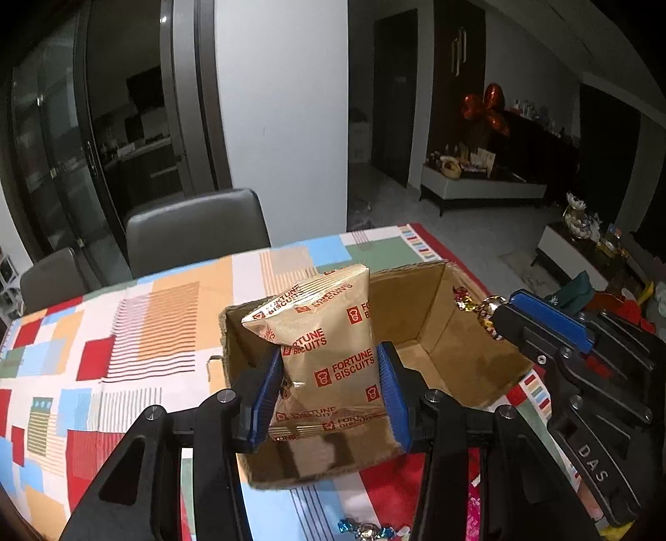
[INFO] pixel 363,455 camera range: 0.235 m
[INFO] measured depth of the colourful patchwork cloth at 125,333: 0.357 m
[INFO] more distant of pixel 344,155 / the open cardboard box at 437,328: pixel 344,155
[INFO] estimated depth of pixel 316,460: 0.232 m
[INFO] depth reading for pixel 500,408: 0.064 m
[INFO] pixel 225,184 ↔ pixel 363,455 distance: 1.218 m
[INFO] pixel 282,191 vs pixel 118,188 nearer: pixel 282,191
